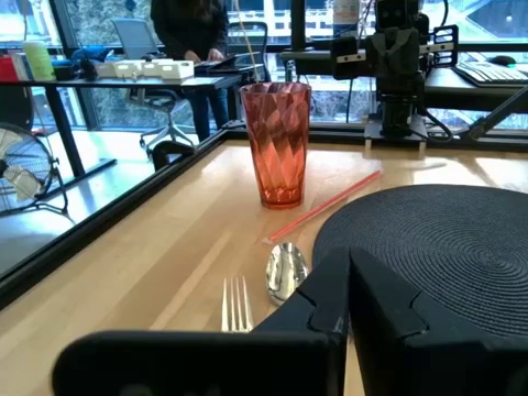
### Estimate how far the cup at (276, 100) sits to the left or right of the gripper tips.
It's 5.3 centimeters left.

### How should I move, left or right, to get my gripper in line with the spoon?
Looks like left.

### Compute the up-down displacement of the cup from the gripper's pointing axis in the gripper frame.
Approximately 2.2 centimeters up.

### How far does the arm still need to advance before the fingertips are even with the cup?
Estimated 36.3 centimeters.

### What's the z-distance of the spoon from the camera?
About 35.7 centimeters.

